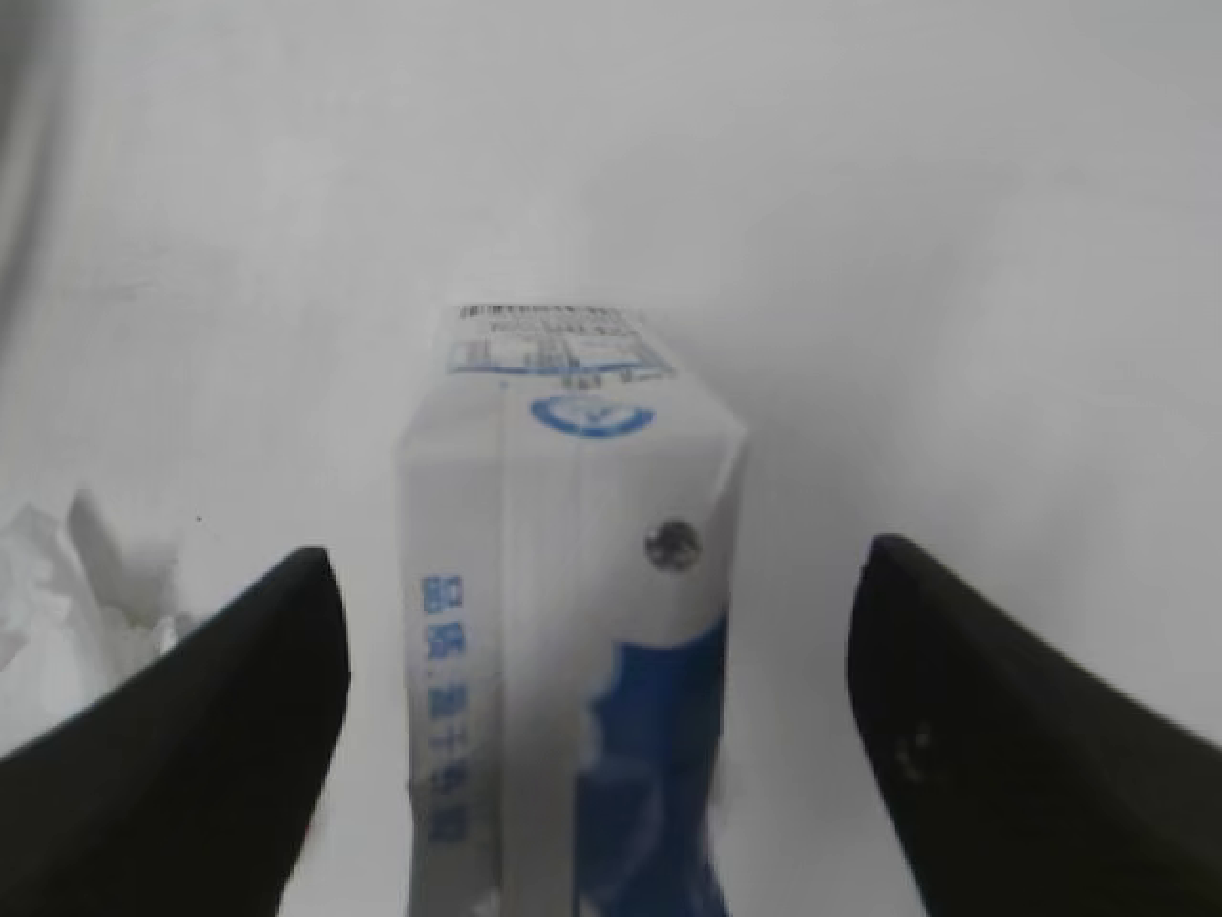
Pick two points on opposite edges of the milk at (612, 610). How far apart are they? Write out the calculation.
Real span ≈ 3.5 cm
Edge pixels: (405, 610), (730, 610)
Apparent span = 730 - 405 = 325 px
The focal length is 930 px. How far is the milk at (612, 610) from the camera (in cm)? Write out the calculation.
Distance from the camera = focal length · real span / apparent span = 930 · 3.5 / 325 = 10.0 cm
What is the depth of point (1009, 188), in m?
0.201
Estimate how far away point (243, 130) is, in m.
0.184
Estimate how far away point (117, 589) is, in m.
0.203
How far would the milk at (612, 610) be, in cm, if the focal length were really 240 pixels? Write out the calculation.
Distance from the camera = focal length · real span / apparent span = 240 · 3.5 / 325 = 2.6 cm
